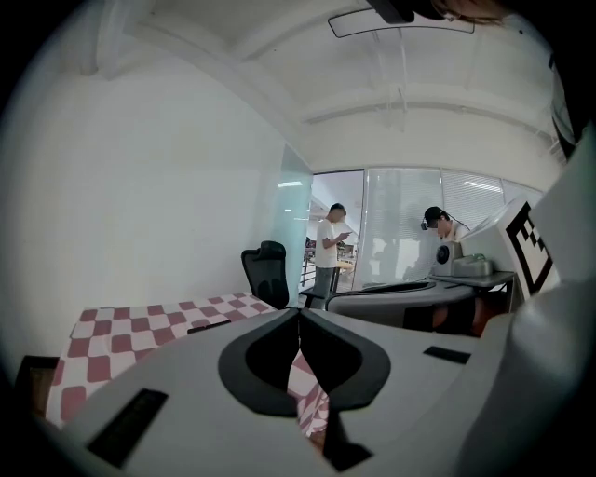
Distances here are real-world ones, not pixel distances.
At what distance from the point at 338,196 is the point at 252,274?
190.4 centimetres

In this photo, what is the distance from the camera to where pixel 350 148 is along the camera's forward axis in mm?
2028

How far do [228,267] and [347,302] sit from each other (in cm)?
142.0

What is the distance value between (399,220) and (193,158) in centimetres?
240.5

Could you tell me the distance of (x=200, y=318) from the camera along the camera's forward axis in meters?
0.438

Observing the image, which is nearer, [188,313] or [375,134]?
[188,313]

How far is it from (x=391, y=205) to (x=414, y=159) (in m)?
0.812

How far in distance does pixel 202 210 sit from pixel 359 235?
192.8cm

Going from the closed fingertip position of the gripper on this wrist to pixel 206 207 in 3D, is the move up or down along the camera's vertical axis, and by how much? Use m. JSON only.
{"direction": "up", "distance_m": 0.322}

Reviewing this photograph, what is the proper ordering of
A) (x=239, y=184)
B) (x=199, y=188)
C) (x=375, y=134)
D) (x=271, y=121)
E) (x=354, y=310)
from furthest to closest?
(x=375, y=134) → (x=271, y=121) → (x=239, y=184) → (x=199, y=188) → (x=354, y=310)

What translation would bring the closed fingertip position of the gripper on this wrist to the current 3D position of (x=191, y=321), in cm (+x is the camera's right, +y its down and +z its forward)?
(-39.7, 25.1, 28.8)

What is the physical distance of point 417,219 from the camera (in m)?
1.558

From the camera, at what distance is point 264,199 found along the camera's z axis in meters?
1.576

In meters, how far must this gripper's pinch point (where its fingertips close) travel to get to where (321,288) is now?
1.808

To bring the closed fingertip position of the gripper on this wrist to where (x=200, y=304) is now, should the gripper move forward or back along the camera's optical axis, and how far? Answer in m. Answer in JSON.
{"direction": "forward", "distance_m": 0.424}

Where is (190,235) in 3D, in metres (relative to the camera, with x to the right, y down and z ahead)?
(-0.857, -0.030, 0.966)

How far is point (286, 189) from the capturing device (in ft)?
6.131

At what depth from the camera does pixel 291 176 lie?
1929mm

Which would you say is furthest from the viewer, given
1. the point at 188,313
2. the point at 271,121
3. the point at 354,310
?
the point at 271,121

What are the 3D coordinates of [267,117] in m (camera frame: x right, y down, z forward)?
(-0.401, -1.633, 1.523)

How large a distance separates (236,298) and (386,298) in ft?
2.504

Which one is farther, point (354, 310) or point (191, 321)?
point (191, 321)

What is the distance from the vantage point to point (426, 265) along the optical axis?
1.470 m

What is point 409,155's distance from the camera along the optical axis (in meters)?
1.572

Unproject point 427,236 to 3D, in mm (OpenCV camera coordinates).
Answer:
(1736, -38, 1479)

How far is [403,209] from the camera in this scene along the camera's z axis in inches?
65.28
